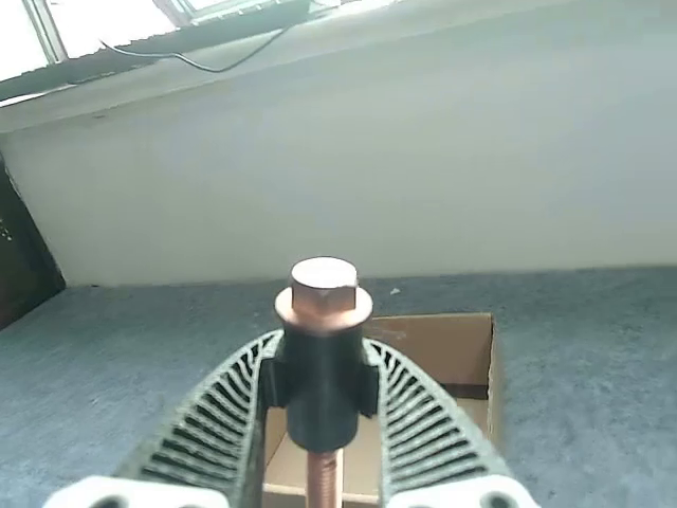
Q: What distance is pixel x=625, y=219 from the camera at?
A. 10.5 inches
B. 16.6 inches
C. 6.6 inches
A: B
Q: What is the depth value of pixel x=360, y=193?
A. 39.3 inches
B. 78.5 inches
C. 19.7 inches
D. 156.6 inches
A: C
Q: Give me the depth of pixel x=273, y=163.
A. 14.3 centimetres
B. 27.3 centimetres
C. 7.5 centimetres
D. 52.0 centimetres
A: D
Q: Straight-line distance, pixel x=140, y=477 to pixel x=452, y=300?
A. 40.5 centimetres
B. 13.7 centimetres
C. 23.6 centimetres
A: A
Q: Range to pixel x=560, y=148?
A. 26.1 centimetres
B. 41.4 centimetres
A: B
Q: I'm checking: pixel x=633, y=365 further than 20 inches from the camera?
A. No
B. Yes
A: A
